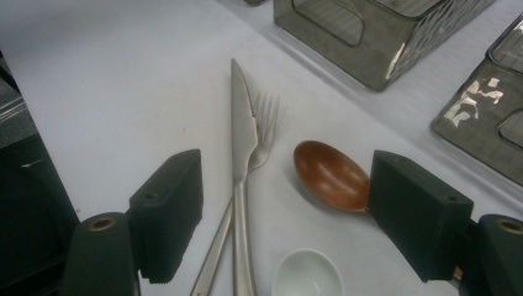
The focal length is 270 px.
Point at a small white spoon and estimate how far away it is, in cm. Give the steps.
Position in the image: (306, 275)
Edges: (276, 272), (337, 272)
Size in the image = 337 - 276 = 61 px
Actual size: about 3.6 cm
Depth = focal length * actual size / size in the image = 270 * 3.6 / 61 = 15.9 cm
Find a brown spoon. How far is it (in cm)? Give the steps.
Position in the image: (334, 179)
Edges: (318, 197), (346, 156)
Size in the image = sqrt((346 - 318)^2 + (197 - 156)^2) = 50 px
Actual size: about 3.7 cm
Depth = focal length * actual size / size in the image = 270 * 3.7 / 50 = 20.0 cm
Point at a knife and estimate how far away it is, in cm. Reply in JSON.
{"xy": [244, 121], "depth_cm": 21.8}
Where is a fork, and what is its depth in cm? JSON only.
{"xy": [265, 112], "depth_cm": 24.4}
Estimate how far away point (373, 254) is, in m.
0.180
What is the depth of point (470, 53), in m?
0.271
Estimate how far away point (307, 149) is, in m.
0.201
